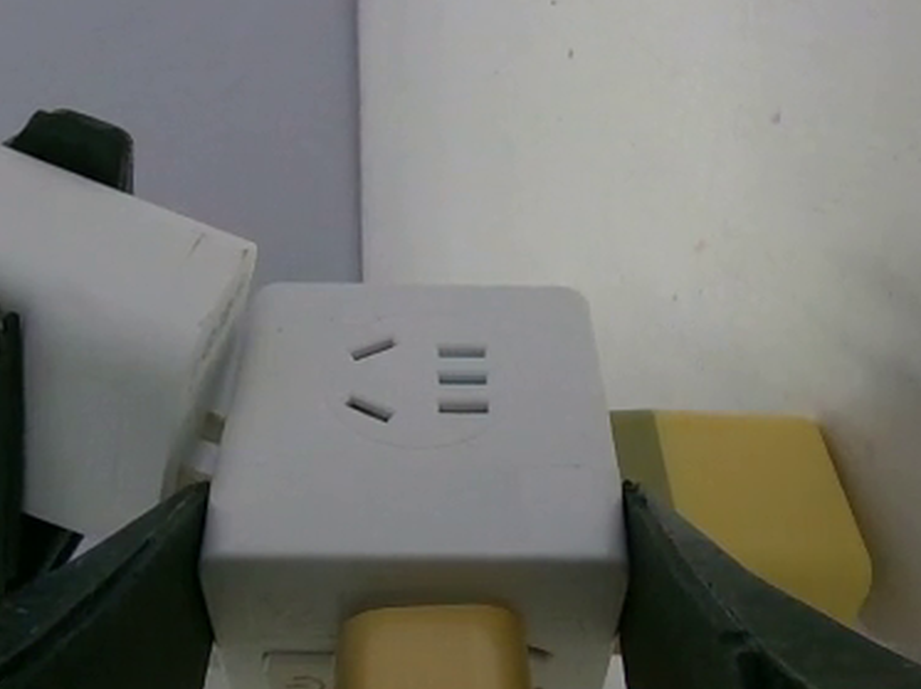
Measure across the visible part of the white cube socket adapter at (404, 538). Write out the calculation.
Actual span ≈ 5.4 cm
Edge pixels: (206, 538), (623, 538)
Span in pixels = 623 - 206 = 417 px
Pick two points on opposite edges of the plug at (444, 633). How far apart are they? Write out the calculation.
Actual span ≈ 5.4 cm
Edge pixels: (216, 633), (613, 633)
Span in pixels = 613 - 216 = 397 px
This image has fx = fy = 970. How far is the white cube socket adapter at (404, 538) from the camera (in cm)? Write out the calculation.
Distance = focal length × actual span / span in pixels = 970 × 5.4 / 417 = 12.6 cm
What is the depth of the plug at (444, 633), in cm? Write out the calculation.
Distance = focal length × actual span / span in pixels = 970 × 5.4 / 397 = 13.2 cm
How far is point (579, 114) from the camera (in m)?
0.30
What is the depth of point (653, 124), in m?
0.24
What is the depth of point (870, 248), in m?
0.16
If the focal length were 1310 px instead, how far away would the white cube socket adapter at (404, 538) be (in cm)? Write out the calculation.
Distance = focal length × actual span / span in pixels = 1310 × 5.4 / 417 = 17.0 cm
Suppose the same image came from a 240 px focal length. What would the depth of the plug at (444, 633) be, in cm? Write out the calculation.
Distance = focal length × actual span / span in pixels = 240 × 5.4 / 397 = 3.3 cm
